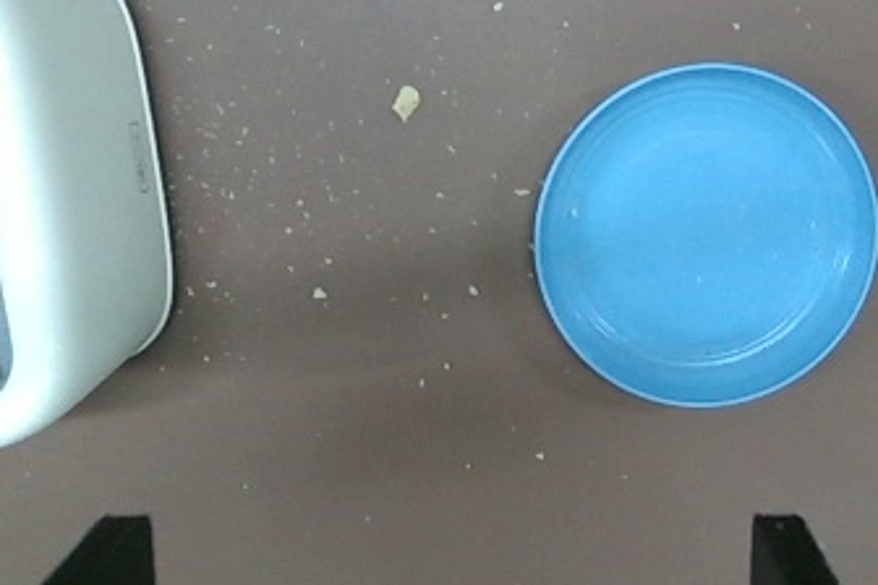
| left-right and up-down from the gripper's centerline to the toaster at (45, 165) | left: 191 millimetres, up: 33 millimetres |
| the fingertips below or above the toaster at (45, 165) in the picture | below |
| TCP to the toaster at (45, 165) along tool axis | 267 millimetres |
